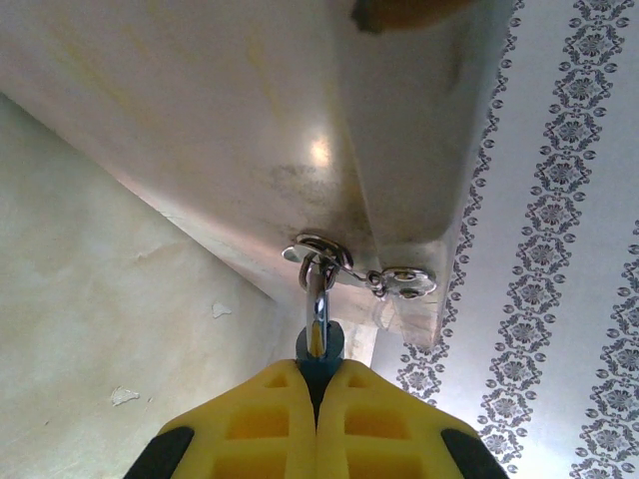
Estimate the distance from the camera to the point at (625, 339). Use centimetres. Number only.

53.6

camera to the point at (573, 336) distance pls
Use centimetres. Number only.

55.8

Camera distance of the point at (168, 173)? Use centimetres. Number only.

8.9

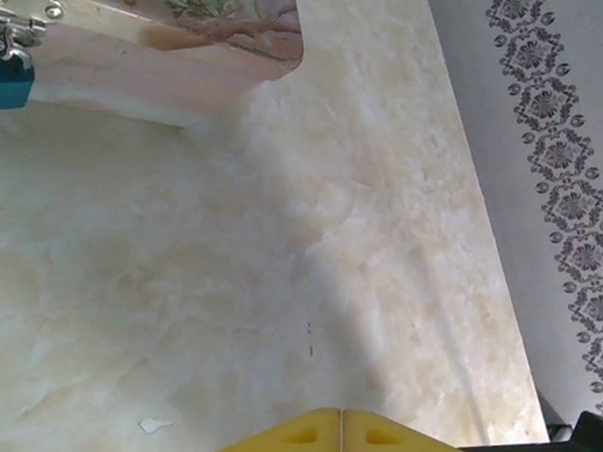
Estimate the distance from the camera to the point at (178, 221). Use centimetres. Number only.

28.5

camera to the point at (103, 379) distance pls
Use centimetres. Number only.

23.7

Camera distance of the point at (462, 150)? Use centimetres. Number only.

56.7

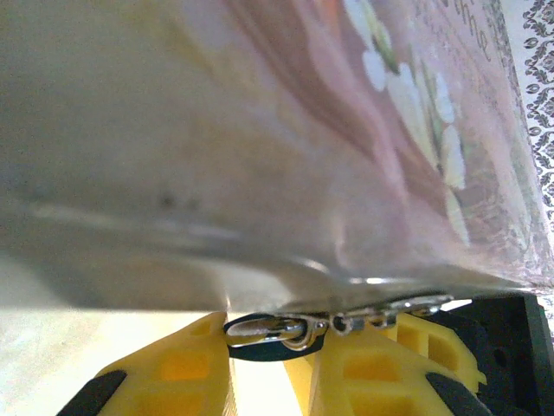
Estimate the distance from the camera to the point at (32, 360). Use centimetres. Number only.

11.2

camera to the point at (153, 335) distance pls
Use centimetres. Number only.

14.1

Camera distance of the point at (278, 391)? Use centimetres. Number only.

19.4

